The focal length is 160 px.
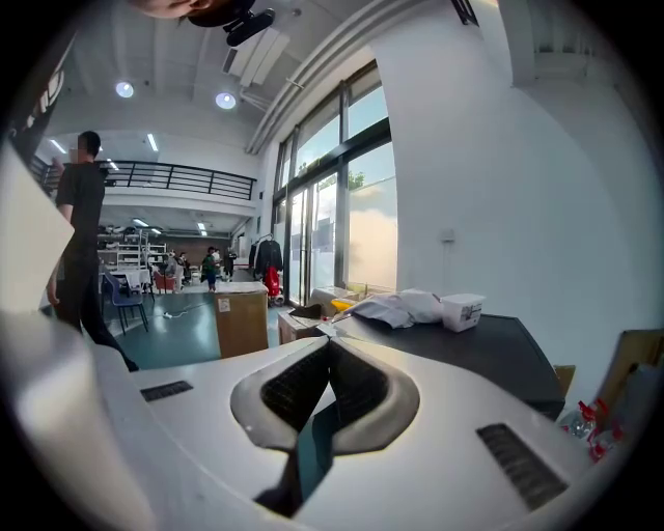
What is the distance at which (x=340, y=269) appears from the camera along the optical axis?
2.038 metres

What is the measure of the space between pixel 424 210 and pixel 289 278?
2.741 m

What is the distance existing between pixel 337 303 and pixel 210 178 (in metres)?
5.179

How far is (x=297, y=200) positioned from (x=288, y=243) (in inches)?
35.17

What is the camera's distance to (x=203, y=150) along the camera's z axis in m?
3.369

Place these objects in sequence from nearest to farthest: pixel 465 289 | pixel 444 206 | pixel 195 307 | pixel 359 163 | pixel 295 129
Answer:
pixel 465 289
pixel 444 206
pixel 359 163
pixel 195 307
pixel 295 129

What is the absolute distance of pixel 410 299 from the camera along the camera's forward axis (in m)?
0.469

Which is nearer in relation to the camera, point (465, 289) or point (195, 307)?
point (465, 289)

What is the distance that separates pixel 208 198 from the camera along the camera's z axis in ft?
11.664

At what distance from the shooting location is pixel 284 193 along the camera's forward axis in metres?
3.390

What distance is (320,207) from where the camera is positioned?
243.8cm

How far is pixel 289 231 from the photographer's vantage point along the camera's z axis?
10.525 feet

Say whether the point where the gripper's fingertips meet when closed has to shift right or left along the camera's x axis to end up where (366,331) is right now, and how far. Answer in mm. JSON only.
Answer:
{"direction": "right", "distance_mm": 107}

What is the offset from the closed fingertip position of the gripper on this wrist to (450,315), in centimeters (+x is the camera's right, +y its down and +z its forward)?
(35.3, 10.8, 27.1)

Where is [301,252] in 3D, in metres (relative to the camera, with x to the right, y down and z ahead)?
(-0.532, -0.140, 2.731)

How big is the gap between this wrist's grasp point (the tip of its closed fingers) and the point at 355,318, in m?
0.457

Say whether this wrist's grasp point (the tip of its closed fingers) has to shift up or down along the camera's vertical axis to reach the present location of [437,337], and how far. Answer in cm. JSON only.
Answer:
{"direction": "down", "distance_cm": 15.2}

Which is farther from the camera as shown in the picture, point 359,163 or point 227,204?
point 227,204

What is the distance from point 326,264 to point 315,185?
1.414 m

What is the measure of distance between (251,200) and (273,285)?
10.739 ft

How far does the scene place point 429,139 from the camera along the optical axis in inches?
36.07

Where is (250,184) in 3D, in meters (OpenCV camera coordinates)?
(-2.642, -2.496, 4.499)

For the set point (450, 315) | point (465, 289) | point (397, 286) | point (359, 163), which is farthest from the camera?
point (359, 163)

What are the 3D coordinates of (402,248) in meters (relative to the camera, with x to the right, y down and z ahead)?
(0.539, -0.093, 1.138)

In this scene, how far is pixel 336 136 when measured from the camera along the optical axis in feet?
7.225

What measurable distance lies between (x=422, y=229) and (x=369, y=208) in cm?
87.1

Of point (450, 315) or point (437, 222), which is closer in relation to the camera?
point (450, 315)
